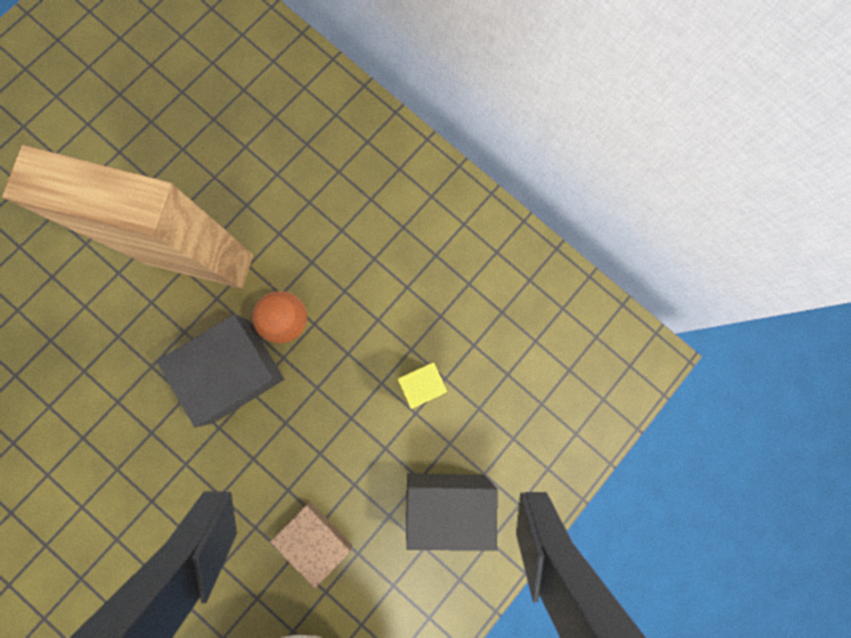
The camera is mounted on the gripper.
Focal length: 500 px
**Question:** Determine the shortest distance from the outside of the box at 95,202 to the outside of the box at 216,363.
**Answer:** Approx. 4cm

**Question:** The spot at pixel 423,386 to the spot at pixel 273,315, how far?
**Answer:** Approx. 17cm

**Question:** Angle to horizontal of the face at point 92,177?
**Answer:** Approx. 0 degrees

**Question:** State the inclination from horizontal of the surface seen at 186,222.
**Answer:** Approx. 90 degrees

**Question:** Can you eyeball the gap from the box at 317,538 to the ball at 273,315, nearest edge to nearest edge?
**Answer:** Approx. 17cm

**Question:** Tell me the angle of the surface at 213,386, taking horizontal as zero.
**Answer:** Approx. 0 degrees

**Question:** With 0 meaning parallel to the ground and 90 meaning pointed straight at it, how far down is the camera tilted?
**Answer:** Approx. 82 degrees

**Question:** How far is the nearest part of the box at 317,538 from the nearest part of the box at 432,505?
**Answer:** Approx. 6cm

